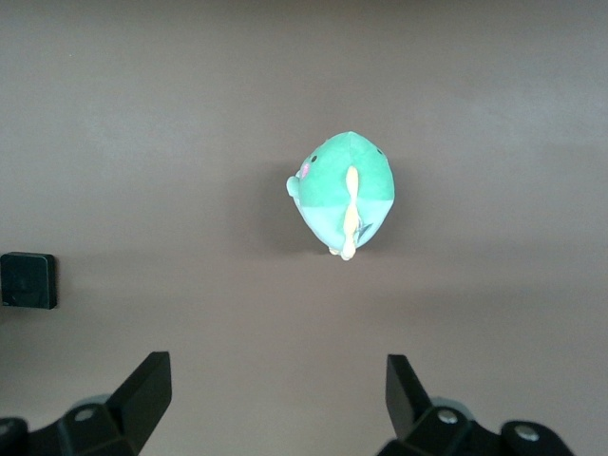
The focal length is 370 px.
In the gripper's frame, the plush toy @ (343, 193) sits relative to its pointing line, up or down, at 7.2 cm up.
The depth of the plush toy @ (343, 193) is 36.0 cm.
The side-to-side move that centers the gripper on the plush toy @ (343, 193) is 4.9 cm to the right.
